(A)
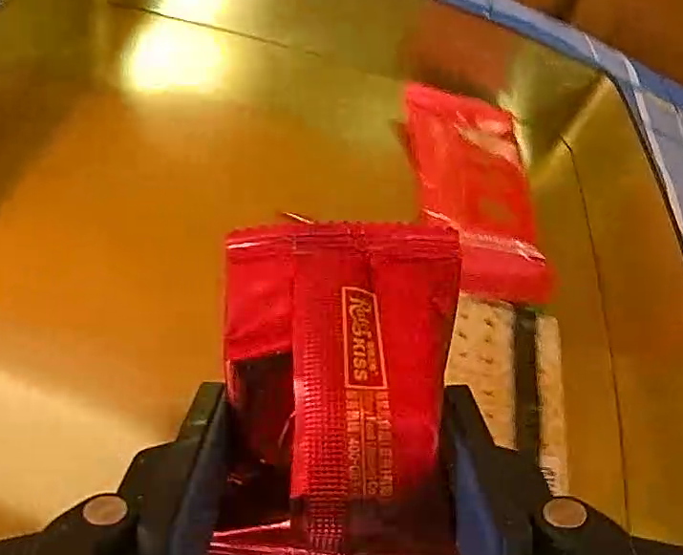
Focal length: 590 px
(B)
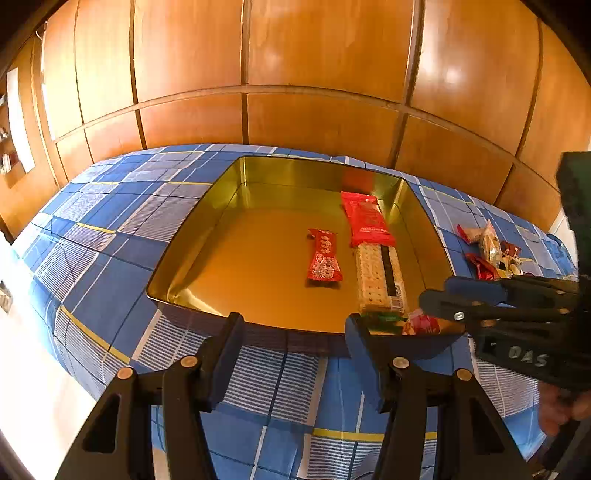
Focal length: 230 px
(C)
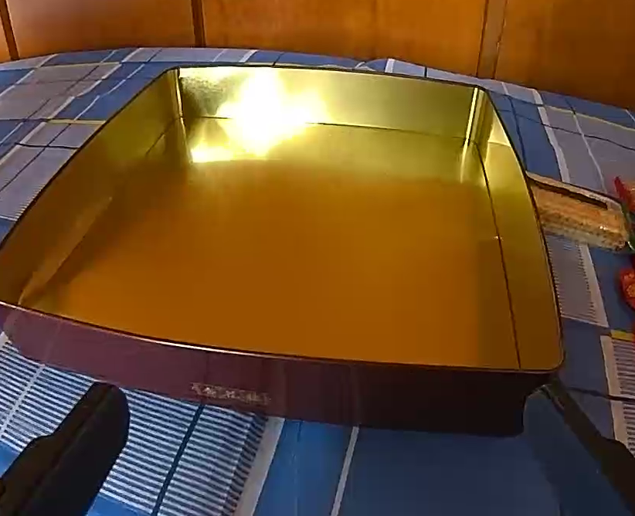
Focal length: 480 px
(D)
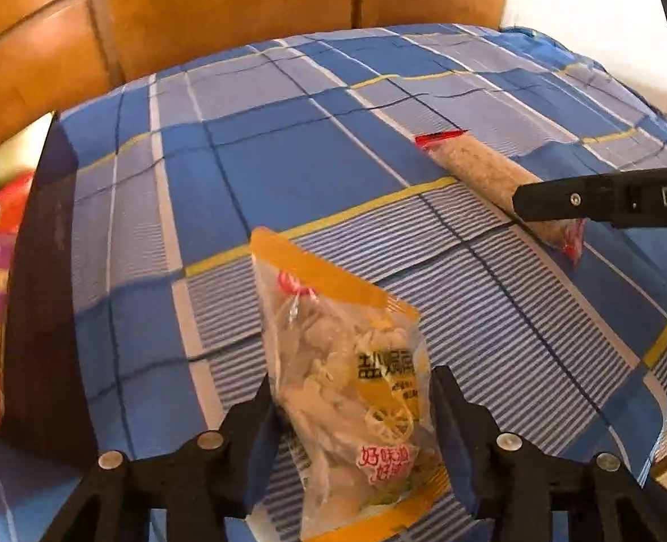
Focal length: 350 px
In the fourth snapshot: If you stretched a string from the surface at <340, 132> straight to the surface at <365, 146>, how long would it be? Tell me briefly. Roughly 26mm in a straight line.
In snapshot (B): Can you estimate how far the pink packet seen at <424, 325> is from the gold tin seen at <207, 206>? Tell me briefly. 267mm or so.
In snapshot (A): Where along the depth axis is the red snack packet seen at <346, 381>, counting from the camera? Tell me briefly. It's about 107mm away.
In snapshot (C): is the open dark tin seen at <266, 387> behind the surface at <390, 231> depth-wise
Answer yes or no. No
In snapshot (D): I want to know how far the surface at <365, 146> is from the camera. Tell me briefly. About 229mm from the camera.
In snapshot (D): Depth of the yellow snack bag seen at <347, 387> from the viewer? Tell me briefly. Close to 96mm.
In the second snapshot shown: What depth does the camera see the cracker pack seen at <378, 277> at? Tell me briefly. Around 221mm.
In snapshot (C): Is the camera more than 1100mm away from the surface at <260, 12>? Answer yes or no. No
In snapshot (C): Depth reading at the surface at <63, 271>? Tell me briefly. The surface at <63, 271> sits about 270mm away.
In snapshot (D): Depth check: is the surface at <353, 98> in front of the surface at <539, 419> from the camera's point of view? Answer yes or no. No
